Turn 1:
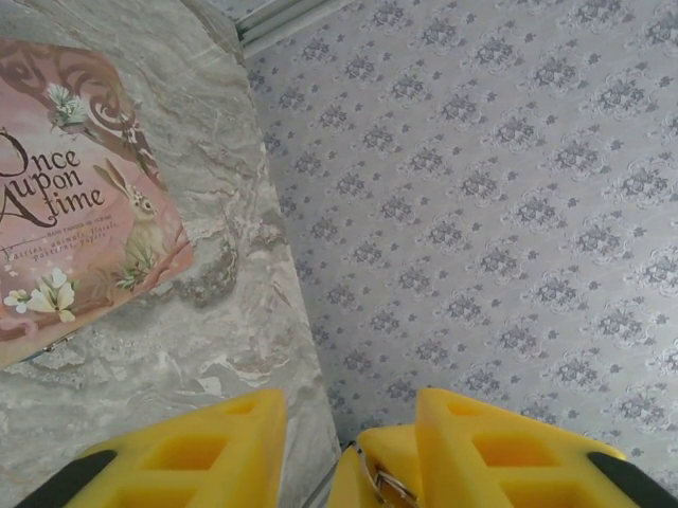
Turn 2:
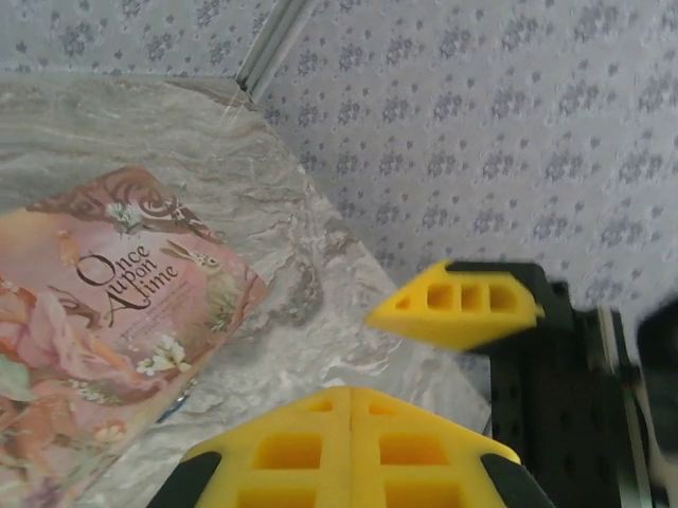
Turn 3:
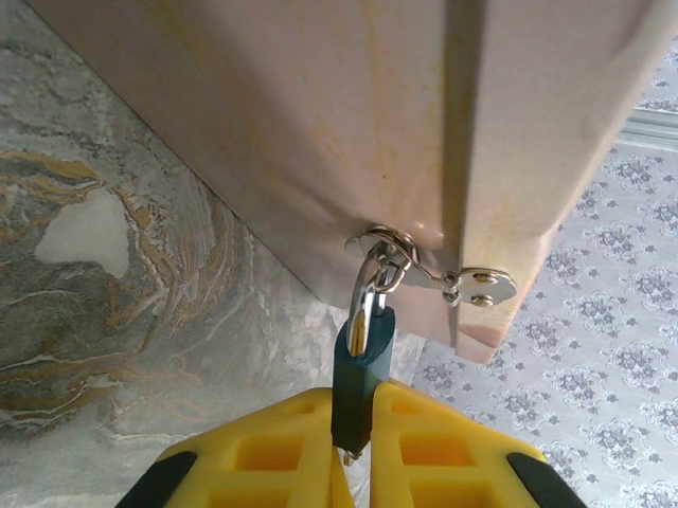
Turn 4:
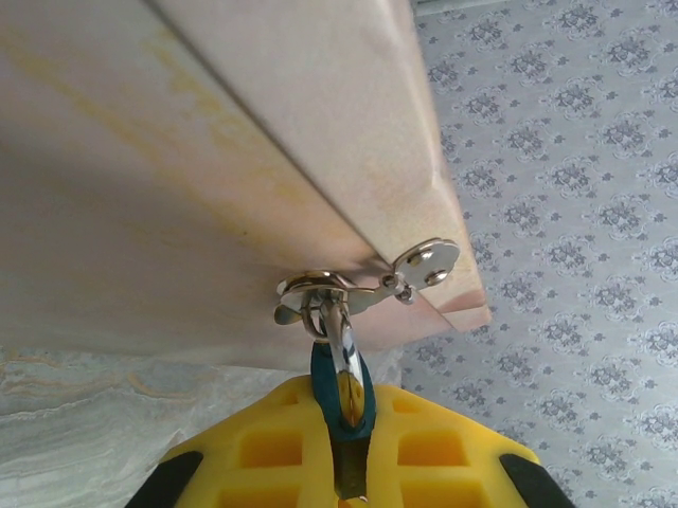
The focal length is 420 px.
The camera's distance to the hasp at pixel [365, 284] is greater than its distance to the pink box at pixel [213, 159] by 4 cm.
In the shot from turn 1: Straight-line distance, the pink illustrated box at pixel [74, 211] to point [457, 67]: 54 cm.
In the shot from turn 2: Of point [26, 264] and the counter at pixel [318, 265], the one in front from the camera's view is point [26, 264].
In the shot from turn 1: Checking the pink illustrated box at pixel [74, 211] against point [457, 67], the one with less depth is the pink illustrated box at pixel [74, 211].
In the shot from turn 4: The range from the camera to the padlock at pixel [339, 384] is 8 cm.
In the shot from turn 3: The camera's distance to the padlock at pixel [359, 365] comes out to 8 cm.
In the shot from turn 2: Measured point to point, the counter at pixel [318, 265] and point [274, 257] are 7 cm apart.
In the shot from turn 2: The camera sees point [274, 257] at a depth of 56 cm.
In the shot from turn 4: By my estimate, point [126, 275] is 8 cm from the camera.
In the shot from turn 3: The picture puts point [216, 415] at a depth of 15 cm.
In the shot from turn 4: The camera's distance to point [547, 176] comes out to 62 cm.
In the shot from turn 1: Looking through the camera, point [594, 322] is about 56 cm away.
